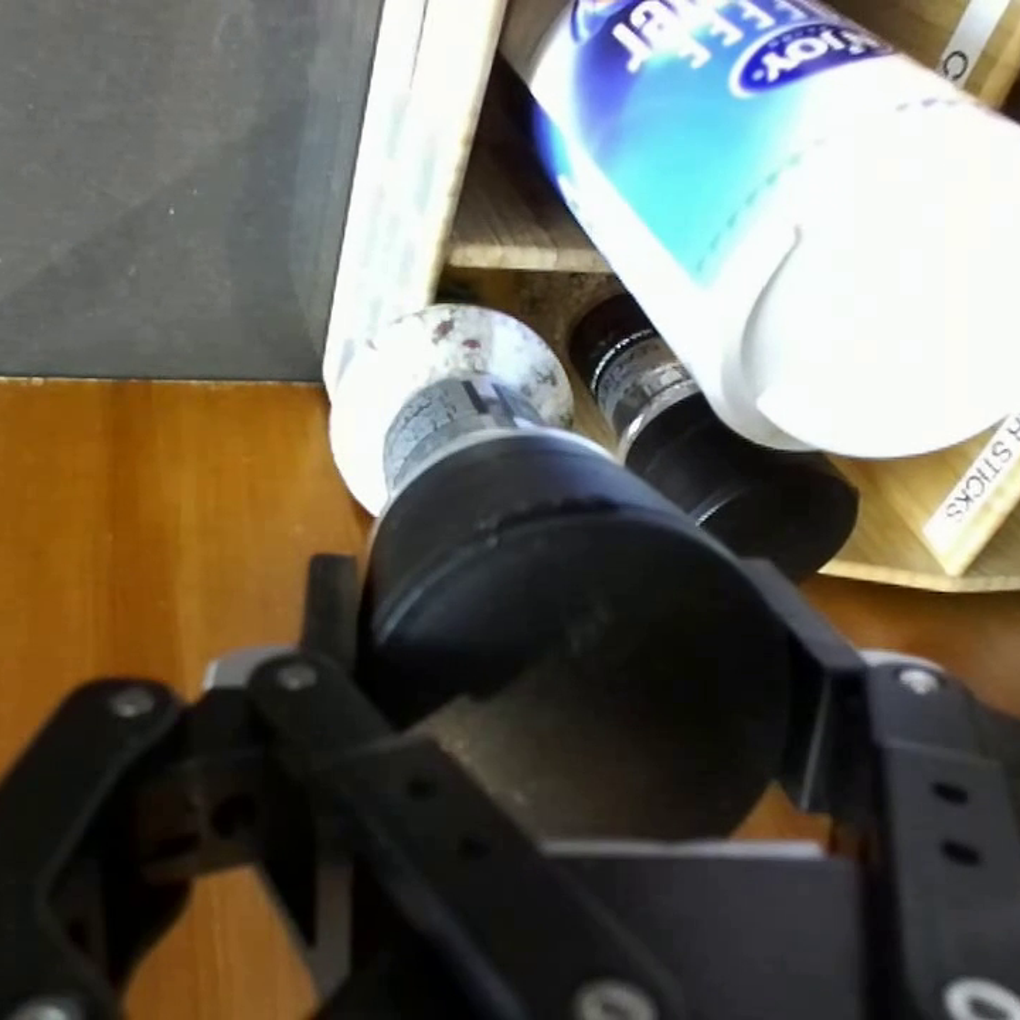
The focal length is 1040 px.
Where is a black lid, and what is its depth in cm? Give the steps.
Pixel: (768, 497)
Edges: (638, 435), (848, 538)
Size in pixels = √((848 - 638)² + (538 - 435)²) = 234 px
Physical size ≈ 7.0 cm
Depth = focal length · physical size / size in pixels = 1040 · 7.0 / 234 = 31.1 cm
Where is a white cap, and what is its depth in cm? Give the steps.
Pixel: (900, 335)
Edges: (848, 454), (956, 104)
Size in pixels = √((956 - 848)² + (454 - 104)²) = 366 px
Physical size ≈ 6.8 cm
Depth = focal length · physical size / size in pixels = 1040 · 6.8 / 366 = 19.3 cm
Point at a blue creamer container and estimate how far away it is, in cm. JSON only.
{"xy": [825, 214], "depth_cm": 19.5}
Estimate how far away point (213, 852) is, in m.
0.117
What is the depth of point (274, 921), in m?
0.257
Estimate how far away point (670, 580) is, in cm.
12.8
